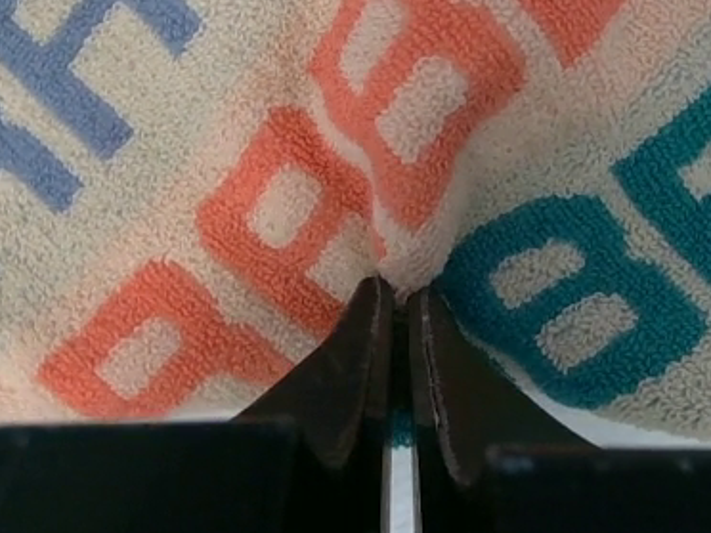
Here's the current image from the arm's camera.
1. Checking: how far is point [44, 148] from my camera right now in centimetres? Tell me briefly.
Depth: 15.1 cm.
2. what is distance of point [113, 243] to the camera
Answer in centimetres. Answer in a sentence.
It's about 15.2 cm away.
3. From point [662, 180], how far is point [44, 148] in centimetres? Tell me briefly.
11.8 cm
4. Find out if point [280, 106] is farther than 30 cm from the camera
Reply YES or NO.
NO
